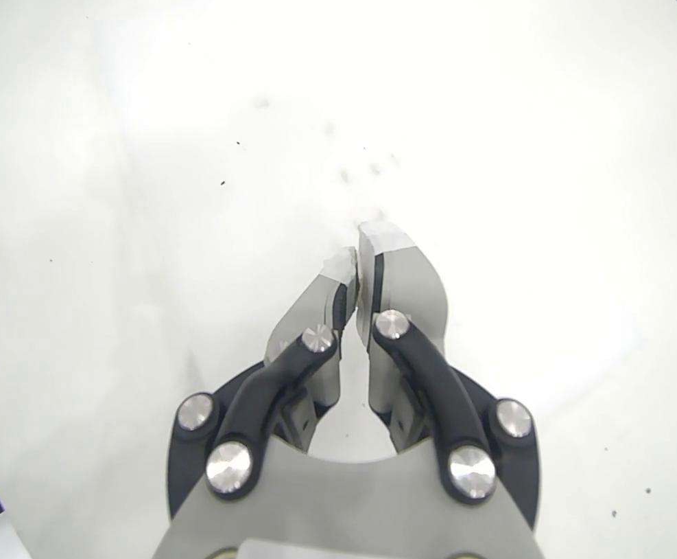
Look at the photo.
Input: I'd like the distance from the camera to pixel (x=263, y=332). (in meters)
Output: 0.169 meters
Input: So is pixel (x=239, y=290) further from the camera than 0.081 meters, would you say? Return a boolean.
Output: true
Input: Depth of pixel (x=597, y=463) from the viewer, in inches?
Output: 7.2 inches
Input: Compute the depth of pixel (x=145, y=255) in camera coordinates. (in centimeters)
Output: 16.7 centimeters
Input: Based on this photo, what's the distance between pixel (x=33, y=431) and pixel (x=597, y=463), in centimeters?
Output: 29.8 centimeters
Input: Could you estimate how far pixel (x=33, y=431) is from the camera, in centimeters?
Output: 15.6 centimeters
